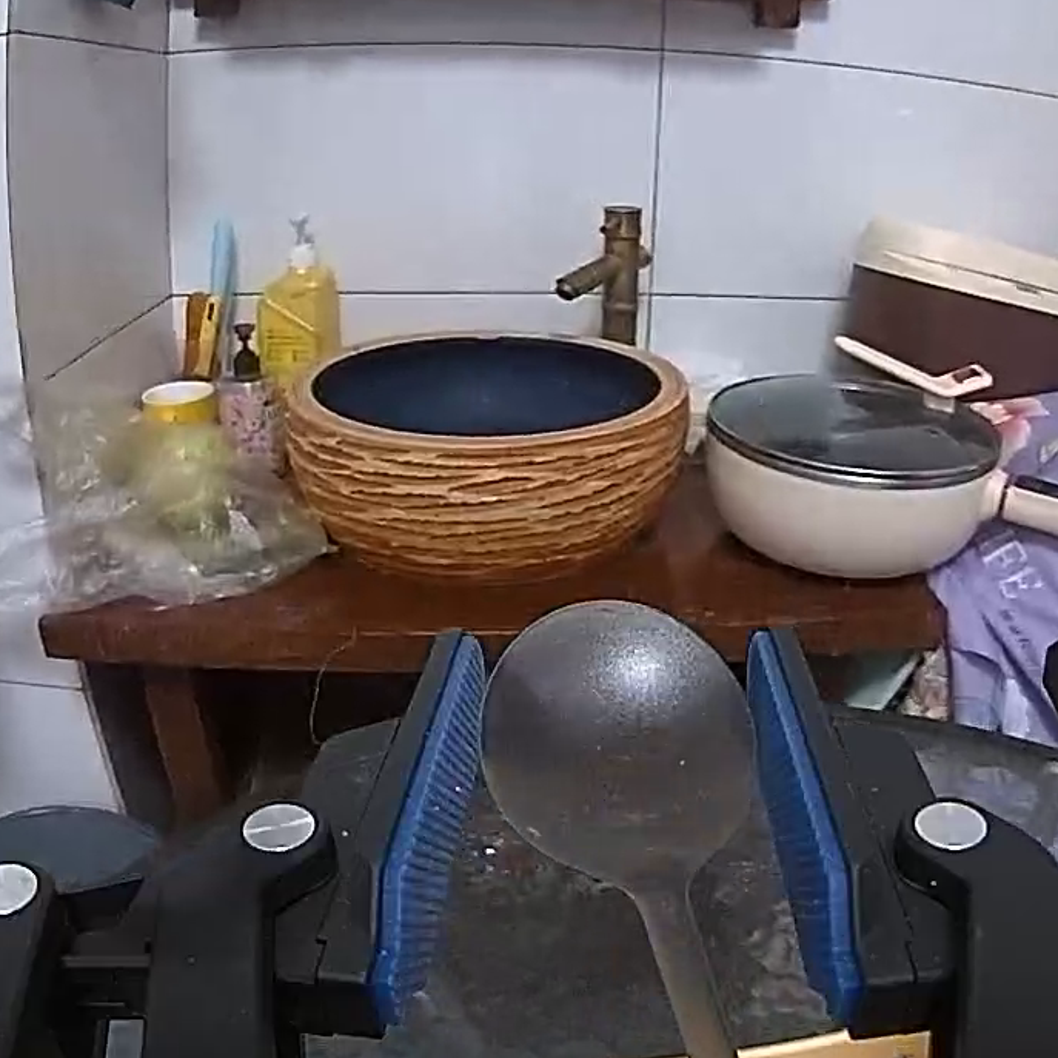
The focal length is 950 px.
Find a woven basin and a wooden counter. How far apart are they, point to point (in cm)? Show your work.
Woven basin: pixel (488, 450), depth ≈ 72.3 cm
Wooden counter: pixel (470, 604), depth ≈ 76.8 cm
Difference across the image ≈ 13.3 cm
Depth difference = 76.8 − 72.3 = 4.5 cm
Straight-line distance = √(difference across the image² + depth difference²) = √(13.3² + 4.5²) = 14.0 cm
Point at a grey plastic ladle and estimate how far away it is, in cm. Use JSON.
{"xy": [624, 743], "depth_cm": 11.1}
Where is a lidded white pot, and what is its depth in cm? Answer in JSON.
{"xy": [847, 481], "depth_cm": 76.0}
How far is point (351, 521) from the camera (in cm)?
77.7
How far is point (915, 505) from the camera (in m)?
0.764
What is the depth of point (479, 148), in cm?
107.2
